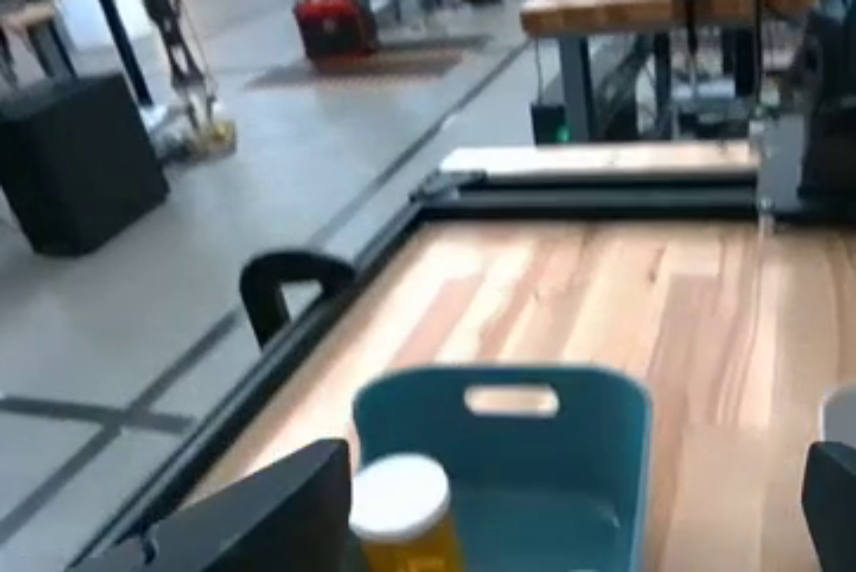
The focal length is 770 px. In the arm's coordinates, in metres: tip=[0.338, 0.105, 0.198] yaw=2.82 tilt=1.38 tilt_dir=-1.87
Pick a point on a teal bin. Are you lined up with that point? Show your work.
Teal bin: pixel (548, 468)
Where the gripper would land if it went straight down: below the image
Offset right in the image: about -0.026 m
Offset up in the image: about 0.222 m
Image right, in the arm's axes = (cos(yaw), sin(yaw)) = (cos(2.82), sin(2.82)) = (-0.949, 0.316)
Image up, in the arm's axes = (-sin(yaw), cos(yaw)) = (-0.316, -0.949)
Move = offset right * image right + offset up * image up = -0.026 * (-0.949, 0.316) + 0.222 * (-0.316, -0.949) = (-0.045, -0.219) m
New position = tip + move = (0.338, 0.105) + (-0.045, -0.219) = (0.293, -0.114) m
Length of the move = sqrt((-0.045)^2 + (-0.219)^2) = 0.224 m
Lined up (within 0.02 m)? 0.224 >= 0.02, so no
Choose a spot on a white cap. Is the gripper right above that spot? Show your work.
White cap: pixel (401, 485)
Where the gripper would land if it went straight down: below the image
Offset right in the image: about -0.082 m
Offset up in the image: about 0.161 m
Image right, in the arm's axes = (cos(yaw), sin(yaw)) = (cos(2.82), sin(2.82)) = (-0.949, 0.316)
Image up, in the arm's axes = (-sin(yaw), cos(yaw)) = (-0.316, -0.949)
Move = offset right * image right + offset up * image up = -0.082 * (-0.949, 0.316) + 0.161 * (-0.316, -0.949) = (0.027, -0.179) m
New position = tip + move = (0.338, 0.105) + (0.027, -0.179) = (0.365, -0.074) m
Length of the move = sqrt(0.027^2 + (-0.179)^2) = 0.181 m
Lined up (within 0.02 m)? 0.181 >= 0.02, so no
